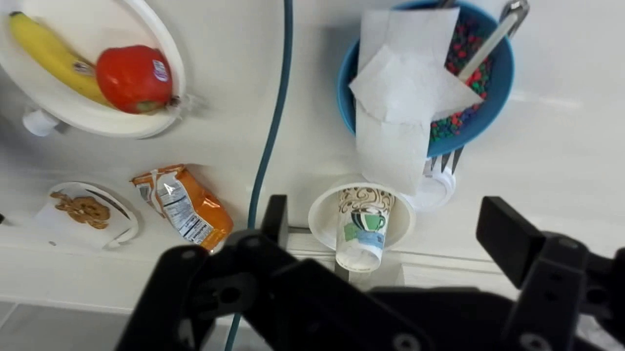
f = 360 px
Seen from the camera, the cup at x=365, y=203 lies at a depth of 51 cm.
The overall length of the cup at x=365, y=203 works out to 12 cm.
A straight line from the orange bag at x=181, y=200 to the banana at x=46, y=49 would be 24 cm long.
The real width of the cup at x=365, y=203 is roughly 7 cm.
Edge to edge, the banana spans 4 cm.
